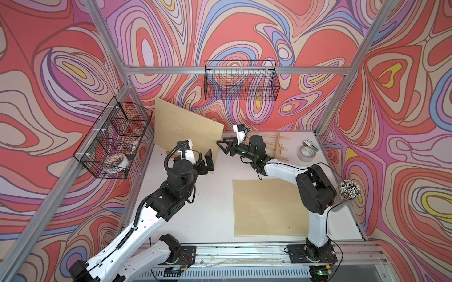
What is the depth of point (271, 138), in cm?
117.4
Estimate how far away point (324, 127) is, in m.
1.197
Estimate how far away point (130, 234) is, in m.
0.427
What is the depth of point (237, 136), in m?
0.778
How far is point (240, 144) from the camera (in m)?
0.795
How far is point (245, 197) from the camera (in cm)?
91.8
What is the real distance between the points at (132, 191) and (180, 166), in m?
0.677
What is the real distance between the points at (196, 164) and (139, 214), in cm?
21.3
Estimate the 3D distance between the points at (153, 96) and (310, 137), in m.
1.065
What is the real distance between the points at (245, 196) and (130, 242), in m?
0.594
